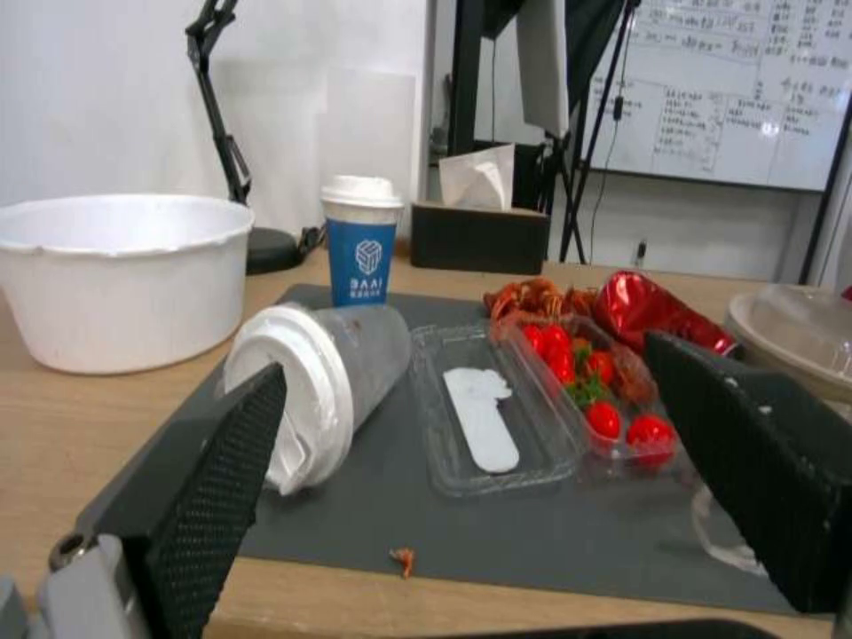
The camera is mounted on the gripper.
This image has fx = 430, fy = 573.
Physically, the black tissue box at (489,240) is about 22.7 centimetres in length.
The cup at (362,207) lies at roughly 42.2 centimetres from the camera.
